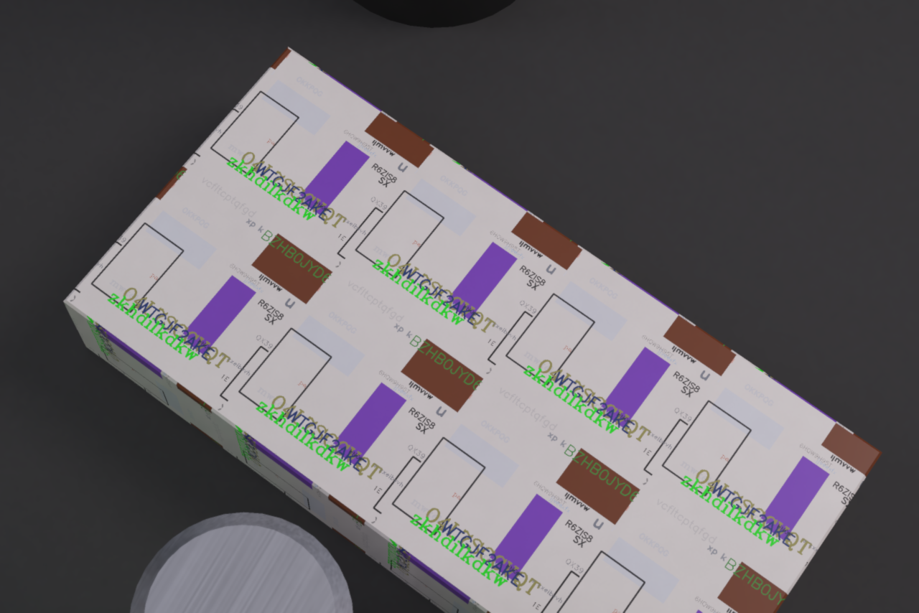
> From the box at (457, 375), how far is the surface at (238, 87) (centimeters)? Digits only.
14.8
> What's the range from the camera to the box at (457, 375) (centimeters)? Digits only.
51.8
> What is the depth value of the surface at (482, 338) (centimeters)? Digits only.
52.2
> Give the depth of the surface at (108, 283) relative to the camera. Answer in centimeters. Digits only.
52.3
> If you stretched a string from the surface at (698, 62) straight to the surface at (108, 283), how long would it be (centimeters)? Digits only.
22.6
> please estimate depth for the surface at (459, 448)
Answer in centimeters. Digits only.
51.0
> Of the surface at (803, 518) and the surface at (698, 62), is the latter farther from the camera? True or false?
true
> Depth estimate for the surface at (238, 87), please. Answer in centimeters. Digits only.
59.8
